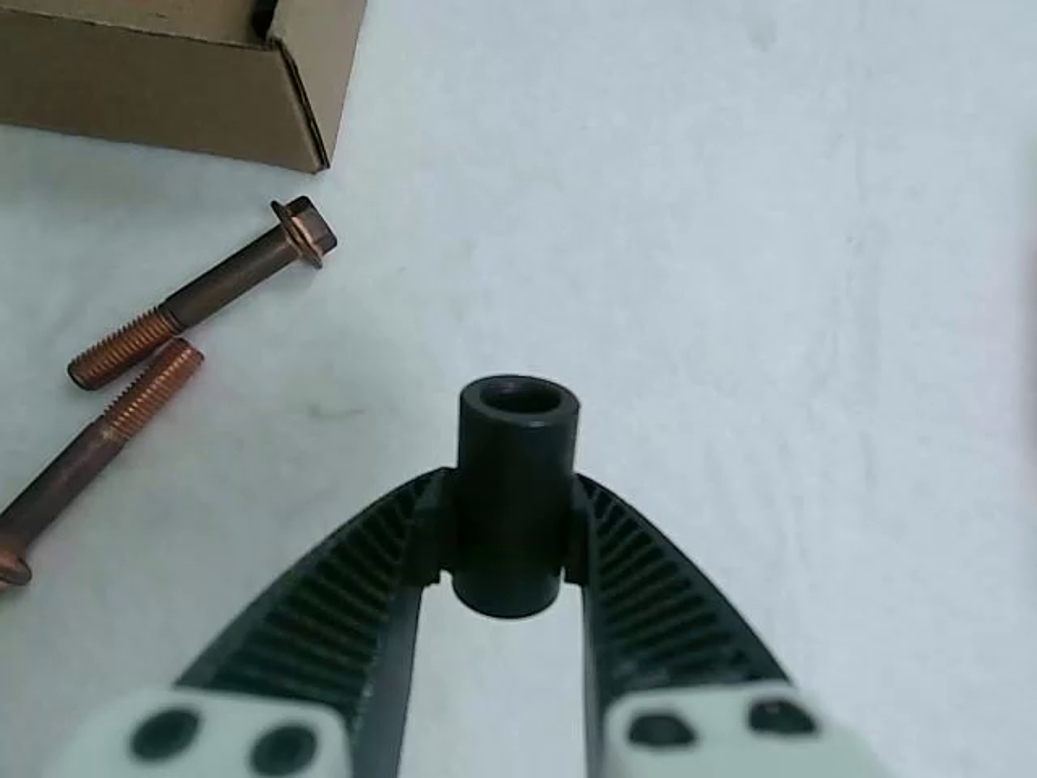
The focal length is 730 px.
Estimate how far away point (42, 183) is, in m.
0.203
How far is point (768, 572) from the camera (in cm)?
19.4
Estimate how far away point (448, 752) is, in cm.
17.8
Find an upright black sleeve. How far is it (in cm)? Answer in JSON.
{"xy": [516, 440], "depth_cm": 11.6}
